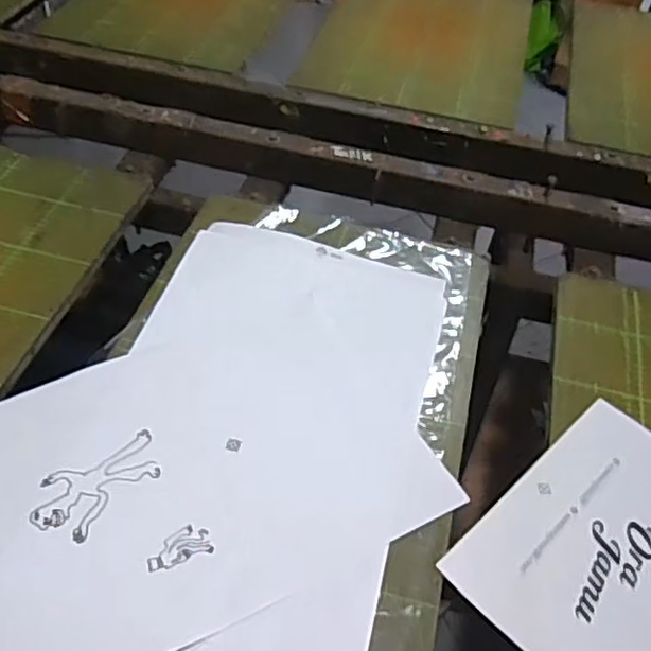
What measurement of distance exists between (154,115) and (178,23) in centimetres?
40.9

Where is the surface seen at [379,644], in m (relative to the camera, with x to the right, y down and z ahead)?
(0.045, 0.266, 0.554)

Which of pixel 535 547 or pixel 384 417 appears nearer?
pixel 535 547

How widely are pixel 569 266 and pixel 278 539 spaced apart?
0.59 m

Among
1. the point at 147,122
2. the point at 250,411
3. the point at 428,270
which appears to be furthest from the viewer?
the point at 147,122

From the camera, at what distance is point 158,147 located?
1010mm

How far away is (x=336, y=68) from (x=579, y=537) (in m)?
0.89

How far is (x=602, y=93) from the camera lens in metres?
1.22

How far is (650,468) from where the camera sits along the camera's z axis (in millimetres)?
698

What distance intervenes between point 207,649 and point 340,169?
64.9cm

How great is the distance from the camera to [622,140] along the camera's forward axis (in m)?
1.13

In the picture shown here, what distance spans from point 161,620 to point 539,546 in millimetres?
349

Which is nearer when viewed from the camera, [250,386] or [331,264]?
[250,386]

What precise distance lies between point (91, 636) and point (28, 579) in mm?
83

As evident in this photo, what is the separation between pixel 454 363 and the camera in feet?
2.51

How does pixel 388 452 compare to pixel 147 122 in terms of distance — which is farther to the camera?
pixel 147 122

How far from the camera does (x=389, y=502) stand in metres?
0.65

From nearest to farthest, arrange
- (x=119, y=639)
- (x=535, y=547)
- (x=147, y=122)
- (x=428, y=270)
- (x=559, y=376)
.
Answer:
(x=119, y=639)
(x=535, y=547)
(x=559, y=376)
(x=428, y=270)
(x=147, y=122)

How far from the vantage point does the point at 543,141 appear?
102.7 cm

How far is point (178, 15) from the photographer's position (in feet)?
4.37

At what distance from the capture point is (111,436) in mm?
668

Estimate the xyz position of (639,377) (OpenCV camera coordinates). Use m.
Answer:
(0.362, 0.062, 0.790)

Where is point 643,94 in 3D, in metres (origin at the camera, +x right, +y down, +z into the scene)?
(0.561, -0.406, 1.243)
